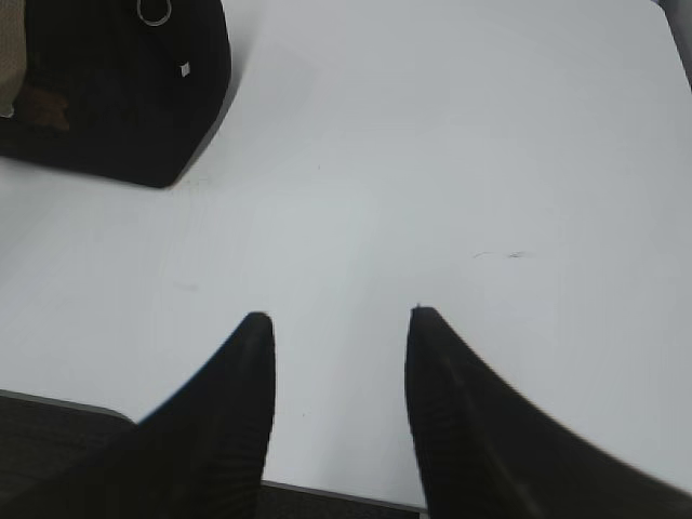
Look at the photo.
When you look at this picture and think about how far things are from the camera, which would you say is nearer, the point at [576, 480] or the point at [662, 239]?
the point at [576, 480]
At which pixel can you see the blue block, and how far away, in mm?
not in the image
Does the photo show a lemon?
nope
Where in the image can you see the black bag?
[119, 87]
